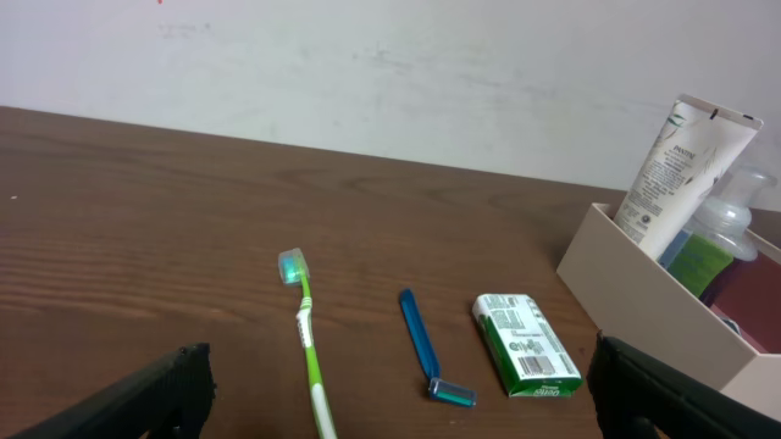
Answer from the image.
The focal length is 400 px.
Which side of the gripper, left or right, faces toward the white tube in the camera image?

right

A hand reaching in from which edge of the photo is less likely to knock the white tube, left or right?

left

